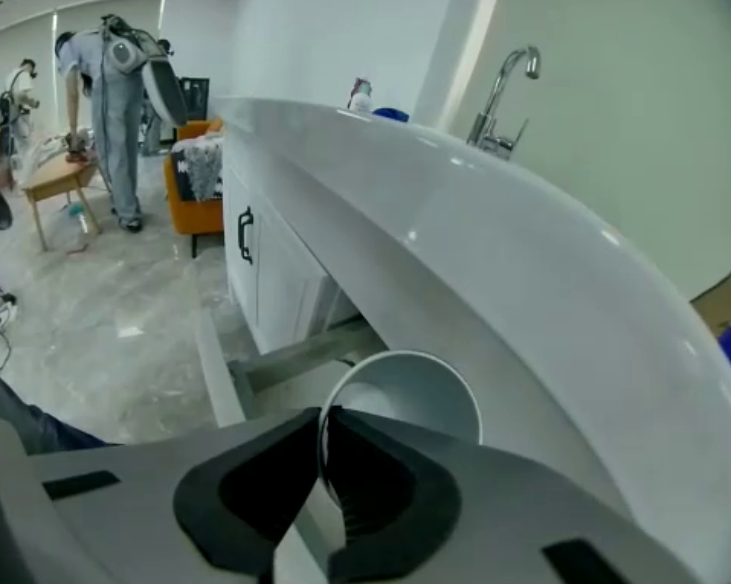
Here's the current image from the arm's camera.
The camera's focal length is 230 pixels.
camera proximity the point at x=296, y=330 vs the paper cup @ x=406, y=386: the paper cup @ x=406, y=386
camera proximity the drawer @ x=295, y=363 vs the sink @ x=496, y=247: the sink
camera proximity the point at x=167, y=241 vs the point at x=162, y=211: the point at x=167, y=241
camera proximity the point at x=476, y=371 vs the point at x=354, y=363: the point at x=476, y=371
camera proximity the point at x=405, y=389 vs the point at x=267, y=121: the point at x=405, y=389
the sink @ x=496, y=247 / the paper cup @ x=406, y=386 distance: 0.093 m
Euclidean the drawer @ x=295, y=363–the point at x=162, y=211: 1.802 m
